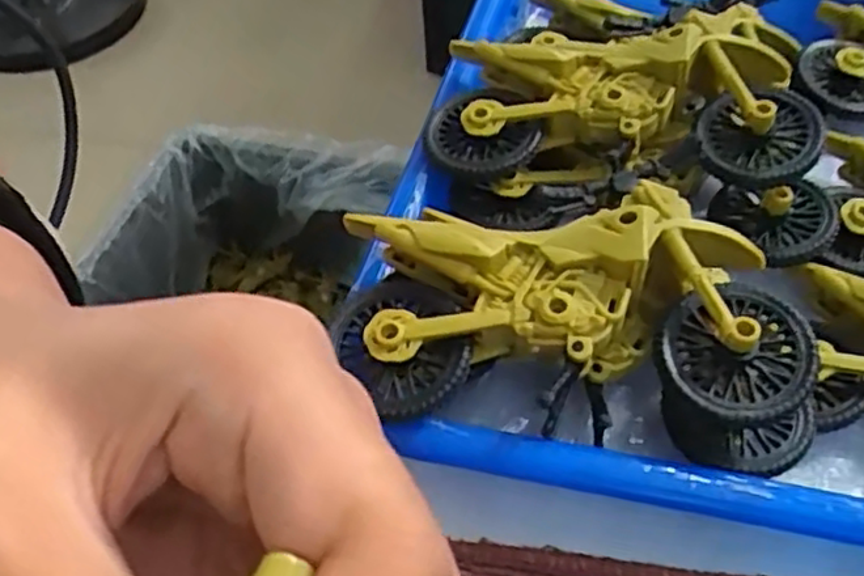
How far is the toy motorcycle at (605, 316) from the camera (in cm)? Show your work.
Edge pixels: (335, 329), (813, 332)
True size ≈ 12.2 cm
Apparent size = √((813 − 335)² + (332 − 329)²) = 478 px
Focal length ≈ 800 px
Distance = focal length × true size ÷ apparent size = 800 × 12.2 ÷ 478 = 20.4 cm
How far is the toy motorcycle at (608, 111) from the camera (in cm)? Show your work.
Edge pixels: (431, 121), (784, 88)
True size ≈ 11.2 cm
Apparent size = √((784 − 431)² + (121 − 88)²) = 355 px
Distance = focal length × true size ÷ apparent size = 800 × 11.2 ÷ 355 = 25.2 cm
